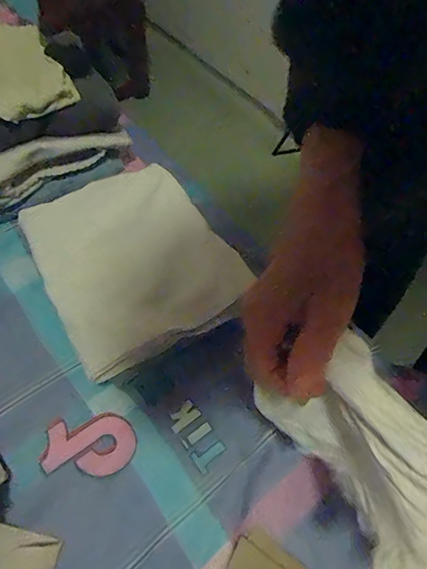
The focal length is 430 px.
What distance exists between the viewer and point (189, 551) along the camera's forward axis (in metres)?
0.394

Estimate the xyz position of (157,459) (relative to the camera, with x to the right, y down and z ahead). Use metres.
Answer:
(-0.057, 0.178, 0.436)

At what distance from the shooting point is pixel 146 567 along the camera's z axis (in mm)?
382

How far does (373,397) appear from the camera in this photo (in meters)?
0.280

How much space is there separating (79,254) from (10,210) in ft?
0.406

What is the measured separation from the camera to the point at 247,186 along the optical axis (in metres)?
0.526

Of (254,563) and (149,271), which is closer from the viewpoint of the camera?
(254,563)

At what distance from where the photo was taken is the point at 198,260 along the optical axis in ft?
1.633

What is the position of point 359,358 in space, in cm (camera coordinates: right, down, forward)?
(10.1, 5.1, 29.6)

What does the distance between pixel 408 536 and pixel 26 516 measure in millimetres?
319

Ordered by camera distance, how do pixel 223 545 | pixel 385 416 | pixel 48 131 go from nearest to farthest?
pixel 385 416 → pixel 223 545 → pixel 48 131

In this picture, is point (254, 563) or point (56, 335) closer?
point (254, 563)

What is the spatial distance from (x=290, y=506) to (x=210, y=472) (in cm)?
8.5

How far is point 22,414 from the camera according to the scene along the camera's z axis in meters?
0.438

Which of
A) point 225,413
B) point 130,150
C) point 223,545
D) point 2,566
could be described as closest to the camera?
point 2,566

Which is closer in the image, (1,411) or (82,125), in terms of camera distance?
(1,411)

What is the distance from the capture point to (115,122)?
563mm

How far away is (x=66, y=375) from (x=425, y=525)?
0.362 meters

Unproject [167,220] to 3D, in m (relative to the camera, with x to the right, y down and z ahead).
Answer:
(-0.056, -0.077, 0.522)

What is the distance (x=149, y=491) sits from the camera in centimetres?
41.9

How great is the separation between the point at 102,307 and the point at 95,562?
238mm

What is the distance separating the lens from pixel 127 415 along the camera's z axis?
45.4cm

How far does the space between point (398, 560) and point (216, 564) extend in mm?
187
